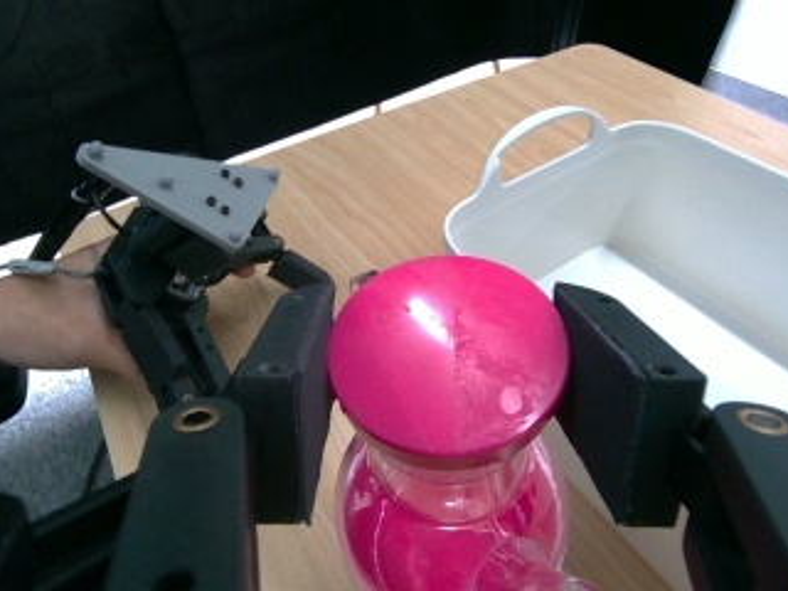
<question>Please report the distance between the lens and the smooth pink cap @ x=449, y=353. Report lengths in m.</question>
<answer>0.079</answer>
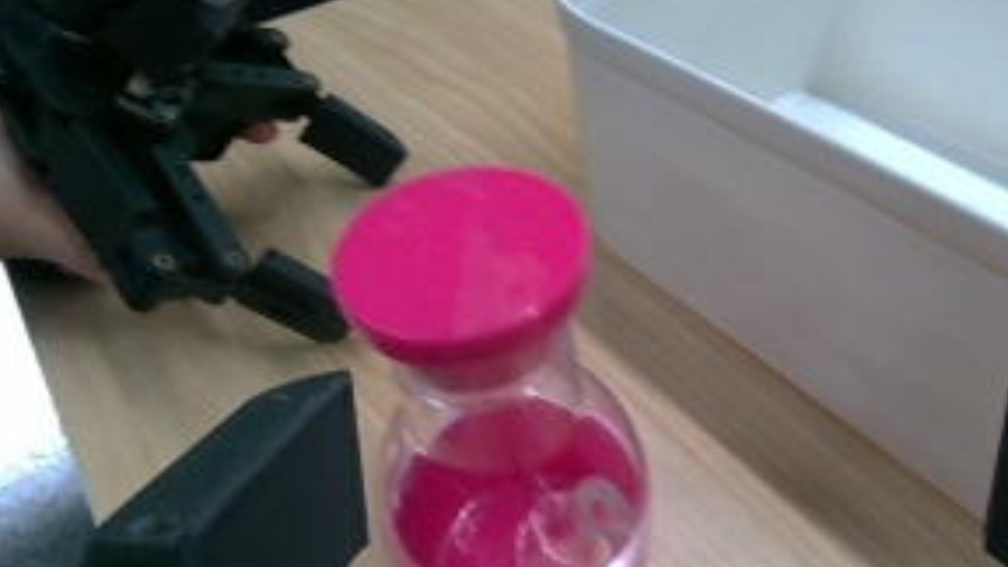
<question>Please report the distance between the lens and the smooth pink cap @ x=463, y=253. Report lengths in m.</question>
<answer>0.125</answer>
